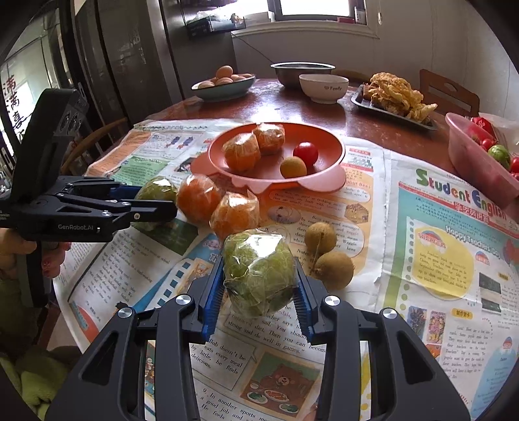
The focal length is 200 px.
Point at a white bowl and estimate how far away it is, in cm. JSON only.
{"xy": [323, 88], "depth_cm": 33.0}
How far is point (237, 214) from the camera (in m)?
0.138
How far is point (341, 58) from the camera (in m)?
0.819
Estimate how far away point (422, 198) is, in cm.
16.5
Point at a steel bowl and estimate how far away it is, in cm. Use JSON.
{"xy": [287, 72], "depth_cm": 42.2}
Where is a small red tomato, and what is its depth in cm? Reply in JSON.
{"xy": [305, 151], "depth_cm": 19.9}
